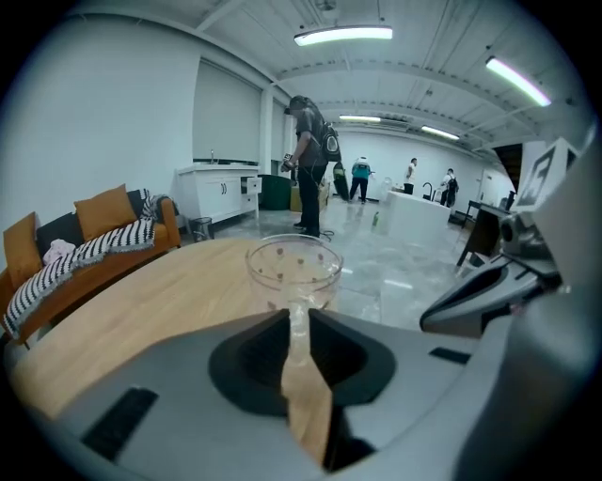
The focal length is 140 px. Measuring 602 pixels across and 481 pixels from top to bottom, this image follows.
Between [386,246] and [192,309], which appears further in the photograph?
[386,246]

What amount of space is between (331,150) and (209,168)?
1228 millimetres

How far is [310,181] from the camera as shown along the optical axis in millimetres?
1330

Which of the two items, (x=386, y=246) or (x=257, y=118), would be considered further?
(x=257, y=118)

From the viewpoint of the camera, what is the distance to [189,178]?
46.29 inches

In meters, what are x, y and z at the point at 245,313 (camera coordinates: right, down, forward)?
(-0.090, 0.121, 0.213)

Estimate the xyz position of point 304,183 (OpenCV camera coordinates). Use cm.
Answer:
(5.2, -57.0, 135.5)

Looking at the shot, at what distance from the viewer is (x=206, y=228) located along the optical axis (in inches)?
51.08

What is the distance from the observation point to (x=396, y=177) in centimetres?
412.4

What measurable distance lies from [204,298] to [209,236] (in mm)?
1328

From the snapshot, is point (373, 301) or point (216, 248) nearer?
point (216, 248)

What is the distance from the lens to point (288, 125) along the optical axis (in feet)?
10.145

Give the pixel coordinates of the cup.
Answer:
(293, 265)

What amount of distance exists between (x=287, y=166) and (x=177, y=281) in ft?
4.233

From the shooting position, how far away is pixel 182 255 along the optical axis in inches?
13.70

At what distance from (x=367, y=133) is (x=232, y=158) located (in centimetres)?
452.7

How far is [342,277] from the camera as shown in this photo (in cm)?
99.6

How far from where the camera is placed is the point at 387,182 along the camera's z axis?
170.93 inches
